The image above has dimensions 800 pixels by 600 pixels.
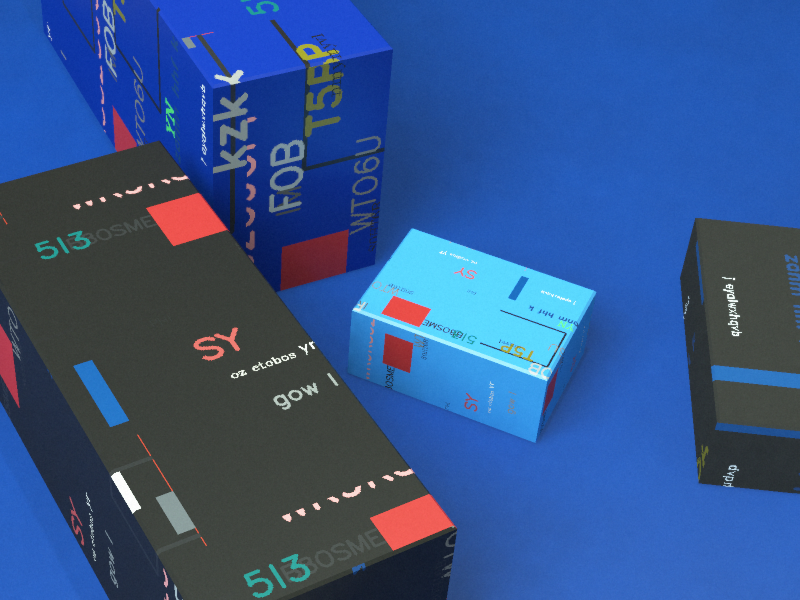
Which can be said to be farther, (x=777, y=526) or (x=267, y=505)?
(x=777, y=526)

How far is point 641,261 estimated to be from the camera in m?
0.561

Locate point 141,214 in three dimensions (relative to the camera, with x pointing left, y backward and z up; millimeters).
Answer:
(76, -465, 25)

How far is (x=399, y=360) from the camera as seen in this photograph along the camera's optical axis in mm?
494

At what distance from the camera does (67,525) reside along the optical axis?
0.454m

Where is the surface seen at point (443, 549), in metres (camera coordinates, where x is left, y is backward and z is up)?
(-0.011, -0.389, -0.061)

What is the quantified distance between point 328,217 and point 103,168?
80mm

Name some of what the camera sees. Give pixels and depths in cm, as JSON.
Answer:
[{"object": "box", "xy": [247, 114], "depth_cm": 47.9}]

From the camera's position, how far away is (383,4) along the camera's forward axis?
0.676 m

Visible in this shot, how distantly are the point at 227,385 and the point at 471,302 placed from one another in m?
0.106

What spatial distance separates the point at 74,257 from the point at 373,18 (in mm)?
256

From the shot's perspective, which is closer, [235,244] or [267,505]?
[267,505]

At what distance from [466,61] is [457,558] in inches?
10.16

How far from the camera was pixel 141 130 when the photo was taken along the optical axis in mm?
547

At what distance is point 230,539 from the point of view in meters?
0.378

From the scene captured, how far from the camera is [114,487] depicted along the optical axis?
1.282 feet

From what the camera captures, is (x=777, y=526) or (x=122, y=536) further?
(x=777, y=526)

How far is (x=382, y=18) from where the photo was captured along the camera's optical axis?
66.8 centimetres
